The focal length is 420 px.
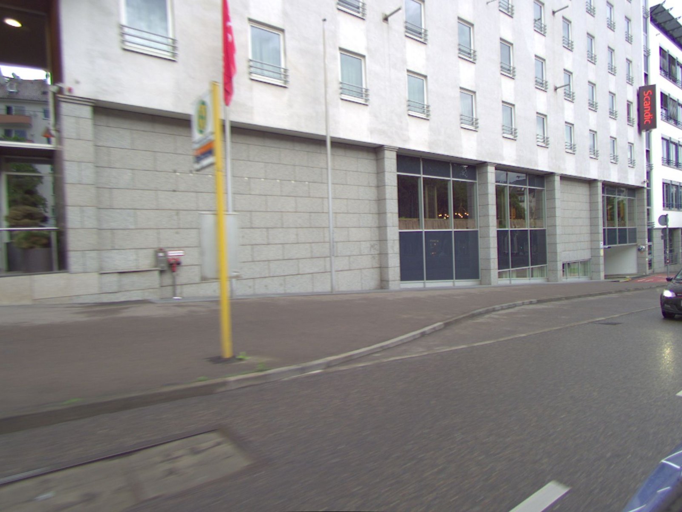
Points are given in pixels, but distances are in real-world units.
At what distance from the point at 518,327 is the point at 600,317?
127 inches

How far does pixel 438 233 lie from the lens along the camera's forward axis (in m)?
17.4

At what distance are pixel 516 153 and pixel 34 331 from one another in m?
19.8

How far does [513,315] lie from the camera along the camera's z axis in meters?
10.7

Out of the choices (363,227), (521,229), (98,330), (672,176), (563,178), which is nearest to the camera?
(98,330)

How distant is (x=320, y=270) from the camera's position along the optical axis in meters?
13.6

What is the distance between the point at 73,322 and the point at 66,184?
3.58 metres

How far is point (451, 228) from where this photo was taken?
1795 centimetres

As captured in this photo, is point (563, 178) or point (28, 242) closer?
point (28, 242)

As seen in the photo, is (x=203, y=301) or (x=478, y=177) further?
(x=478, y=177)

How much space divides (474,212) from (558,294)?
224 inches

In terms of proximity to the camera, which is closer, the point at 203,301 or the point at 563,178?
the point at 203,301

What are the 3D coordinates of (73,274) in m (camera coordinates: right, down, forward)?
(-5.77, 0.38, 9.04)

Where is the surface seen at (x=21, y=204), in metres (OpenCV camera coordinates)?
(-8.31, -1.29, 10.88)

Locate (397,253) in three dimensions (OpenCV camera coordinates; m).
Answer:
(2.05, -0.10, 15.19)

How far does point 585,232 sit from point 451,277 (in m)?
13.2

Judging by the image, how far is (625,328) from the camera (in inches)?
362

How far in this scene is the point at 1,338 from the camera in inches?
226

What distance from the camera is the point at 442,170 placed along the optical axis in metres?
17.6

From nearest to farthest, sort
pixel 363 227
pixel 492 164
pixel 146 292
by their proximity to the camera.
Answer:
pixel 146 292
pixel 363 227
pixel 492 164

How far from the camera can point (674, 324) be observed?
31.0 feet

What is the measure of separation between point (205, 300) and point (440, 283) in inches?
420

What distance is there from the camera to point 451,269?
58.8ft
